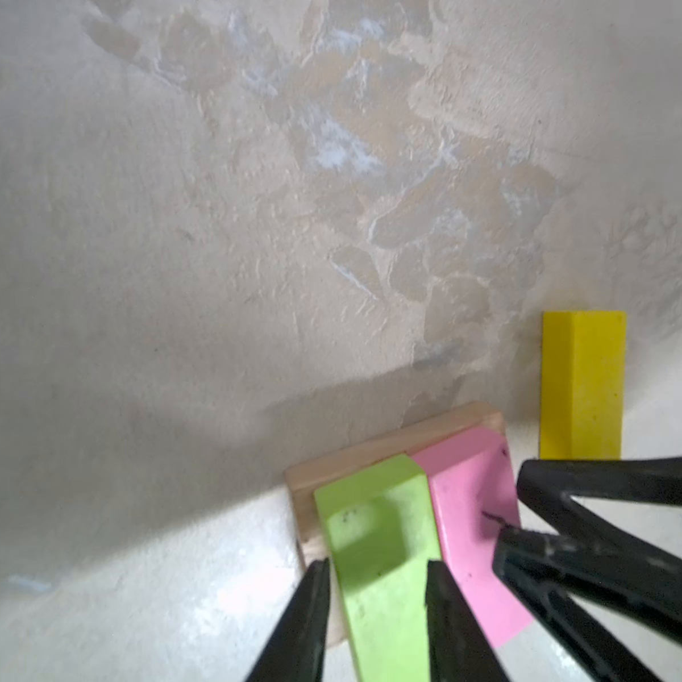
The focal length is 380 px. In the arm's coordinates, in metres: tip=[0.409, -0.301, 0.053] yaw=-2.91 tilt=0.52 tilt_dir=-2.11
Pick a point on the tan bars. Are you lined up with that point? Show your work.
Tan bars: pixel (357, 461)
Spot straight below the gripper: (366, 534)
Error right in the image: about 0.003 m
Error up in the image: about 0.010 m
Image right, in the arm's axes = (cos(yaw), sin(yaw)) = (cos(-2.91), sin(-2.91)) = (-0.973, -0.230)
Image up, in the arm's axes = (-sin(yaw), cos(yaw)) = (0.230, -0.973)
Move = error right * image right + error up * image up = 0.003 * (-0.973, -0.230) + 0.010 * (0.230, -0.973) = (-0.001, -0.010) m
Goal = tip + move = (0.409, -0.301) + (-0.001, -0.010) = (0.408, -0.311) m
Length of the move = sqrt((-0.001)^2 + (-0.010)^2) = 0.010 m
Lined up (within 0.02 m)? 0.010 < 0.02, so yes
